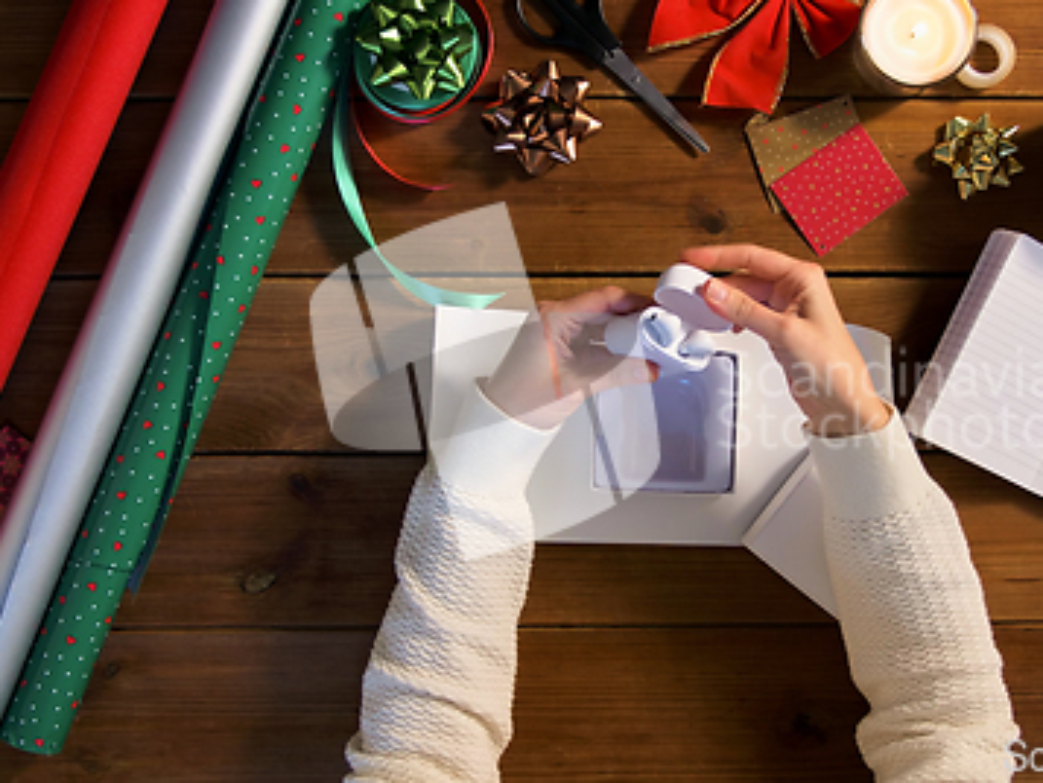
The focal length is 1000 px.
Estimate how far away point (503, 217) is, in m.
0.672
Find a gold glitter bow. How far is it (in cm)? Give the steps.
Location: (541, 118)
Opposite edges: (495, 150), (588, 83)
Apparent size = √((588 − 495)² + (150 − 83)²) = 115 px
Actual size ≈ 7.5 cm
Depth = focal length × actual size / apparent size = 1000 × 7.5 / 115 = 65.2 cm
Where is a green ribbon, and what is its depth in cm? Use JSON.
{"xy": [416, 48], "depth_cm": 61.8}
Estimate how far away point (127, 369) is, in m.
0.644
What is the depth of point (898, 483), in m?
0.607
